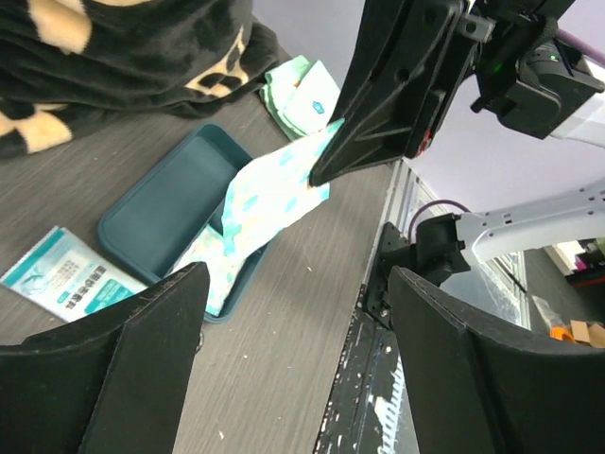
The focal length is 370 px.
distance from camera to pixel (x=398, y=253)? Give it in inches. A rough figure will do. 24 in
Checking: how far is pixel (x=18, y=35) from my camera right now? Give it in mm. 299 mm
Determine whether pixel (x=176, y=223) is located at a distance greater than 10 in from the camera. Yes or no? Yes
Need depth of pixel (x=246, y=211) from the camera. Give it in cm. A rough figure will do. 20 cm
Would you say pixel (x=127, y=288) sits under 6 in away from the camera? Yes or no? No
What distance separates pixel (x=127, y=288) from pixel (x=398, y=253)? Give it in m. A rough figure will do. 0.41 m
